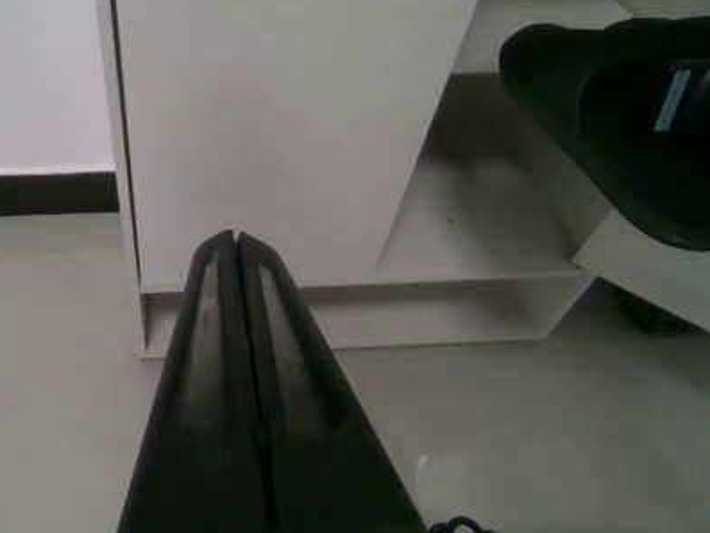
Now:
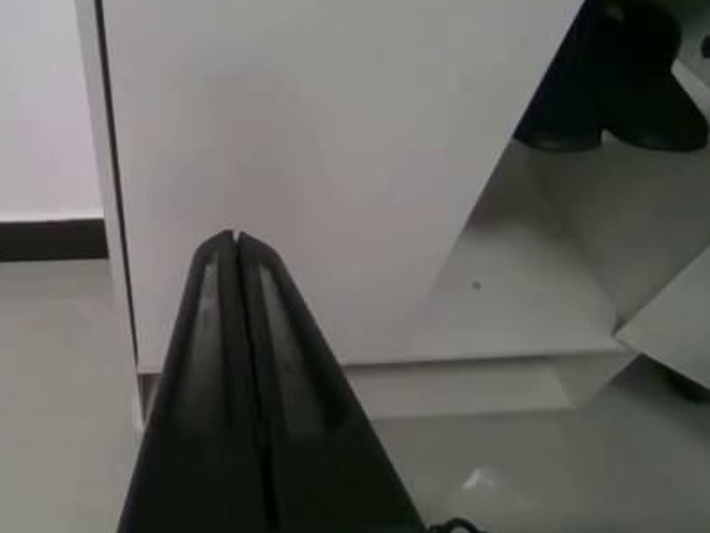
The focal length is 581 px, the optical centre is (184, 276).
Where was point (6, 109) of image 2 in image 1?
[24, 67]
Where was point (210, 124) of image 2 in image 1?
[207, 40]
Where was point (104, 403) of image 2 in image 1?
[112, 335]
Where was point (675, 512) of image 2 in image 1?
[630, 427]
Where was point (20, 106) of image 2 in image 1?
[37, 63]
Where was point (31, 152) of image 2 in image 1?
[45, 108]
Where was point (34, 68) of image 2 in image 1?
[50, 27]
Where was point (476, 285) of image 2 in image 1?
[448, 220]
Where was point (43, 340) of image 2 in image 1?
[56, 282]
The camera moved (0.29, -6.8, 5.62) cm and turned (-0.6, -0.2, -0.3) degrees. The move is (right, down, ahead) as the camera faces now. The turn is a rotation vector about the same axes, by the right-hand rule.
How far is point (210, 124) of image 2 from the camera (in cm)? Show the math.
Match in image 1: (207, 40)
Lens distortion: small
With the camera's turn undone = (207, 40) rotated by (0.6, 0.2, 0.3) degrees = (210, 33)
Parallax in y = 33 - 124 = -91 px
Pixels from centre = 33 - 276 = -243 px
Depth = (focal length × move down - pixels from centre × move ahead) / parallax = (581 × (-6.8) - (-243) × 5.62) / (-91) = (-3950.8 - (-1365.66)) / (-91) = -2585.14 / (-91) = 28.4 cm
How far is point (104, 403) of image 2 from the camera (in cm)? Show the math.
Match in image 1: (112, 335)
Lens distortion: small
With the camera's turn undone = (112, 335) rotated by (0.6, 0.2, 0.3) degrees = (114, 328)
Parallax in y = 328 - 403 = -75 px
Pixels from centre = 328 - 276 = 52 px
Depth = (focal length × move down - pixels from centre × move ahead) / parallax = (581 × (-6.8) - 52 × 5.62) / (-75) = (-3950.8 - 292.24) / (-75) = -4243.04 / (-75) = 56.6 cm
